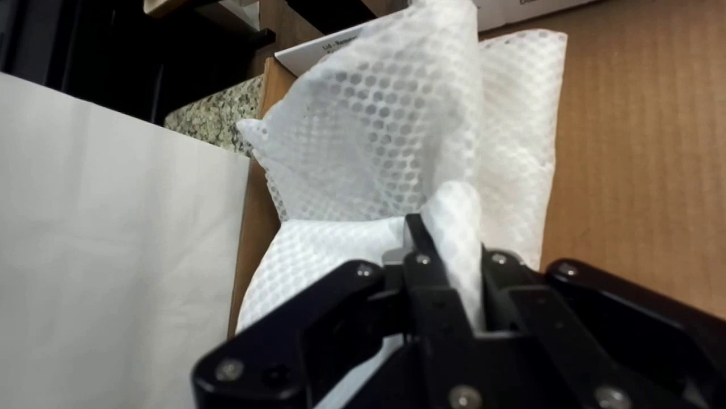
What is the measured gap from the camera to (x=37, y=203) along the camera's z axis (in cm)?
20.0

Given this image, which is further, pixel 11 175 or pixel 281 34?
pixel 281 34

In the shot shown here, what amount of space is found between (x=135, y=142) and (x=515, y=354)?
0.236 metres

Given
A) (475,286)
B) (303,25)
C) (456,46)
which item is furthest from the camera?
(303,25)

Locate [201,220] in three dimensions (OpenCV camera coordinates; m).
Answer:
(-0.108, 0.010, 0.273)

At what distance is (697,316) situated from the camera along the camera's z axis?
0.100m

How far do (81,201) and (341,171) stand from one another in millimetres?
138

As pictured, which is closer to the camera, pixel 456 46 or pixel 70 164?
pixel 456 46

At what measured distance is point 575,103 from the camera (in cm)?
22.7

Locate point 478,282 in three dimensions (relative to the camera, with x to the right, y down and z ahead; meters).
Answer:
(0.035, 0.024, 0.128)

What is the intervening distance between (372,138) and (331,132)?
22 mm

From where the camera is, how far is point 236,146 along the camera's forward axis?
383mm

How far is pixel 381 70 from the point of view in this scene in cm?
15.8

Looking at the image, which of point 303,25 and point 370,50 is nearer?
point 370,50

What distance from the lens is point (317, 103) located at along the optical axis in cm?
17.9

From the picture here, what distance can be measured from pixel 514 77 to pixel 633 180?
0.088 meters

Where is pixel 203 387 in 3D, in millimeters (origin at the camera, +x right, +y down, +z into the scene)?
(-30, 34, 78)

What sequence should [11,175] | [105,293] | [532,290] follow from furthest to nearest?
[105,293] > [11,175] > [532,290]

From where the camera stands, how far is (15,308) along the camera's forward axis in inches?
7.47

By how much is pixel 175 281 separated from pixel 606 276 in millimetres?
231

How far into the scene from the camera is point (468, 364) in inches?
2.99

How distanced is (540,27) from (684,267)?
150 mm

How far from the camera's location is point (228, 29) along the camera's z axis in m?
1.751
